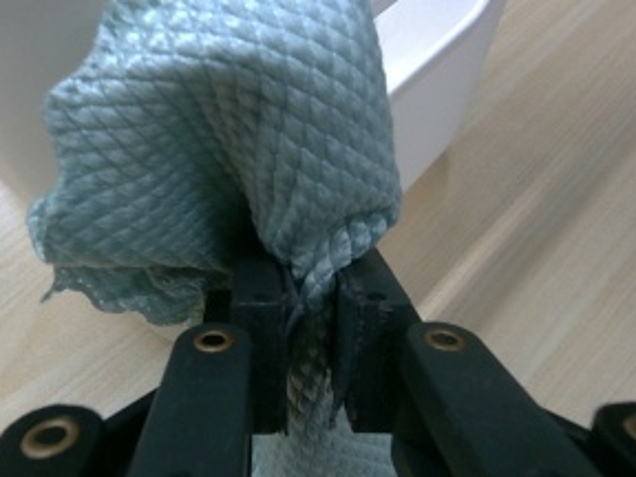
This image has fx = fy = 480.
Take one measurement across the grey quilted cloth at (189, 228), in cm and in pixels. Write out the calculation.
True size: about 6.5 cm
Opposite edges: (32, 228), (387, 228)
Apparent size = 387 - 32 = 355 px
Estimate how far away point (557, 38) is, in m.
0.259
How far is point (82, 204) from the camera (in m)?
0.083
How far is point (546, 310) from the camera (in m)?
0.177
